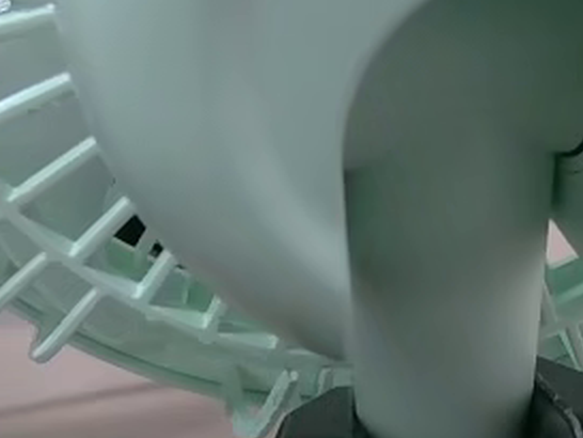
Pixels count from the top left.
1. distance from camera to the surface at <263, 353>?
About 10.1 centimeters.
2. Estimate how far the surface at <515, 285> lies from the surface at <524, 310> in the physical scene.
About 0.4 centimeters.
3. Of the surface at <466, 191> and the surface at <77, 157>, which sits deeper in the scene?
The surface at <77, 157>.
4. How long would a straight line from the surface at <530, 244> to the surface at <77, 157> be?
About 4.7 centimeters.
